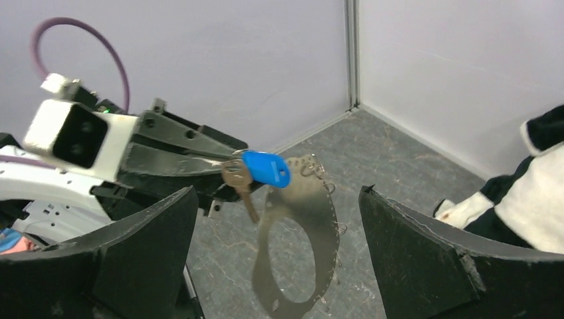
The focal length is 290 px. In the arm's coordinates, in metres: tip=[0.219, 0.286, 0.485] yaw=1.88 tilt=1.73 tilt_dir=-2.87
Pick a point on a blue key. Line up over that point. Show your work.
Blue key: at (267, 165)
Spot straight below the gripper: below the image
Gap right in the image ≈ -0.008 m
Gap up in the image ≈ 0.031 m
Image right, in the arm's axes = (cos(yaw), sin(yaw)) = (cos(1.88), sin(1.88)) = (-0.304, 0.953)
Image up, in the arm's axes = (-sin(yaw), cos(yaw)) = (-0.953, -0.304)
Move = gap right · image right + gap up · image up = -0.008 · (-0.304, 0.953) + 0.031 · (-0.953, -0.304) = (-0.027, -0.017) m
Target = tip + move = (0.219, 0.286) + (-0.027, -0.017) = (0.192, 0.269) m
Length of the move = √((-0.027)² + (-0.017)²) = 0.032 m
Already lined up (within 0.02 m)? 0.032 ≥ 0.02, so no
